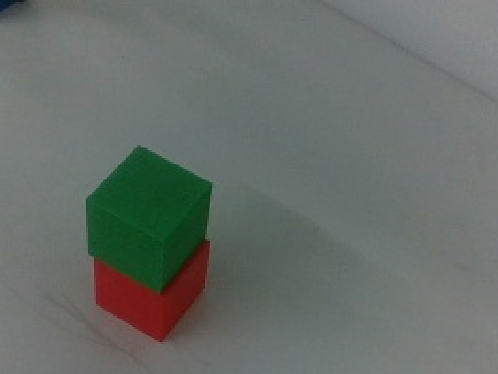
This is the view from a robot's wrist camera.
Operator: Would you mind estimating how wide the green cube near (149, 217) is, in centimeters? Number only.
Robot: 7
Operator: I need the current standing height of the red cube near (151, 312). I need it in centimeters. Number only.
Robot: 5
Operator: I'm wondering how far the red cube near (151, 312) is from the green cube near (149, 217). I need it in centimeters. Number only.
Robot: 8
